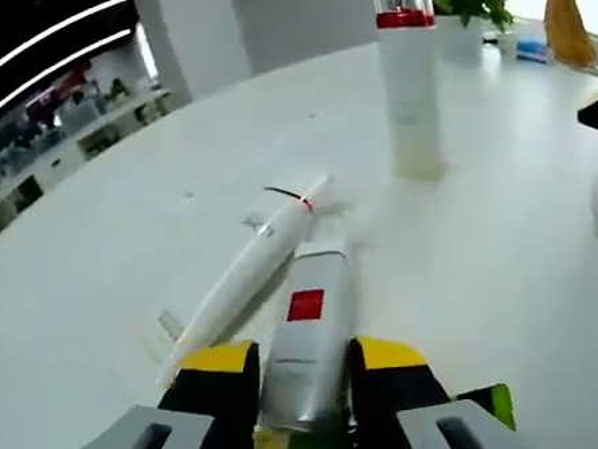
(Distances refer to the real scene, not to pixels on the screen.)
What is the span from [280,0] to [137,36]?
2815mm

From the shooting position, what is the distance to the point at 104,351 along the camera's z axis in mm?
145

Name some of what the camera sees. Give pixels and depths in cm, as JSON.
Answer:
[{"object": "slim white tube", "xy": [246, 272], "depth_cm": 15.6}, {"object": "red square label", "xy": [307, 304], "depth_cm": 11.4}, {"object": "white table", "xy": [96, 276], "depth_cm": 21.2}, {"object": "green printed packet", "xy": [485, 403], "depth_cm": 5.3}]

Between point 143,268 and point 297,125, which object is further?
point 297,125

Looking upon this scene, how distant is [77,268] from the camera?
22.9 centimetres

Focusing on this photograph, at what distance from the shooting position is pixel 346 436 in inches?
3.18

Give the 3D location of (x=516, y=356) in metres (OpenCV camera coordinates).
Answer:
(0.101, 0.063, 0.093)

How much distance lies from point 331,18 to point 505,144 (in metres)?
2.736

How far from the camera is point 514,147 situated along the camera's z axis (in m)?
0.219

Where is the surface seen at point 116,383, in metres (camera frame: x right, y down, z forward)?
(-0.110, 0.098, 0.126)

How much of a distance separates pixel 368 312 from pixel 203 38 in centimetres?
267.0

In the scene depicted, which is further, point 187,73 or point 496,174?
point 187,73

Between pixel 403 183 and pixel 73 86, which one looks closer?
pixel 403 183

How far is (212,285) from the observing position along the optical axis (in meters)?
0.151

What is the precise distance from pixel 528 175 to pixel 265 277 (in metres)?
0.229

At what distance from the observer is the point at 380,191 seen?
21.4cm

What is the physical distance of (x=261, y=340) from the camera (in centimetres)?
13.8

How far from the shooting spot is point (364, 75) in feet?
1.784
